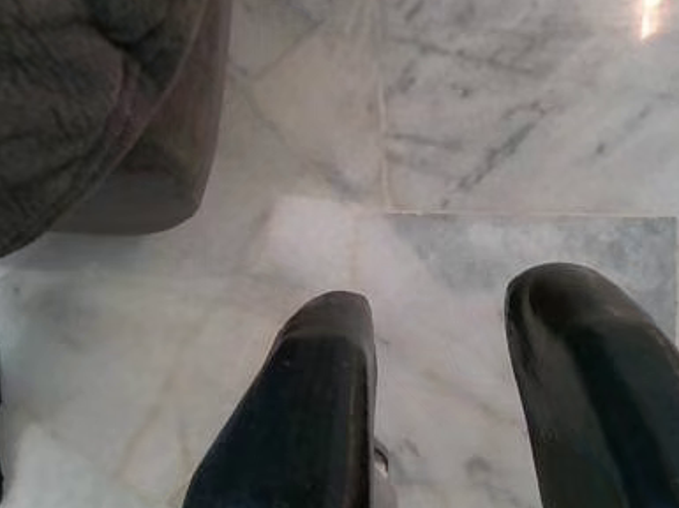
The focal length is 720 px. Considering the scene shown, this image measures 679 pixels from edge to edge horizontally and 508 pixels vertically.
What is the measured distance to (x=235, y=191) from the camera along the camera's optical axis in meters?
0.666

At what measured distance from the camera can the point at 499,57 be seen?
696 millimetres

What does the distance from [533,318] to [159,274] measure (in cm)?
59.6

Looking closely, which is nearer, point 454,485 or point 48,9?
point 48,9

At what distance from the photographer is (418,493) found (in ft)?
2.193

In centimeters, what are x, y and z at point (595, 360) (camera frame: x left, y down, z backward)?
(-2.6, 1.1, -7.1)

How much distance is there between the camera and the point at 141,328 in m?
0.651

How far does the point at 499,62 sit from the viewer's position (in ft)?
2.283

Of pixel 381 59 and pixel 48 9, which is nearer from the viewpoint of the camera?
pixel 48 9

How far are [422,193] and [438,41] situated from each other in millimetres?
147

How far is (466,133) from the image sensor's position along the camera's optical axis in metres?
0.690

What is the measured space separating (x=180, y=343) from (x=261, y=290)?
89 mm

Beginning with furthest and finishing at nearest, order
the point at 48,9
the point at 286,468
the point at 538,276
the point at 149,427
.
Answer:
the point at 149,427 → the point at 48,9 → the point at 538,276 → the point at 286,468

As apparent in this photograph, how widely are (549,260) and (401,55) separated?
0.244 m

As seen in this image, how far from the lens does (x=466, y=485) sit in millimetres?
673

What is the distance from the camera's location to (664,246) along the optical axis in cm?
70.7

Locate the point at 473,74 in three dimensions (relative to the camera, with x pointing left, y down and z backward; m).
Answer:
(-0.129, -0.173, -0.693)

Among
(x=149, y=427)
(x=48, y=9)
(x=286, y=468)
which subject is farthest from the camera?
(x=149, y=427)

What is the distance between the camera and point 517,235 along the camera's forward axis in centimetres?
69.0

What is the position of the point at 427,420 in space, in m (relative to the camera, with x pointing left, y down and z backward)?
(-0.084, 0.159, -0.673)

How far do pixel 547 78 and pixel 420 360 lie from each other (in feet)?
0.988

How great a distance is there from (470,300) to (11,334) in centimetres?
42.7

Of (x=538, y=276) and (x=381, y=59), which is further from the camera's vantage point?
(x=381, y=59)
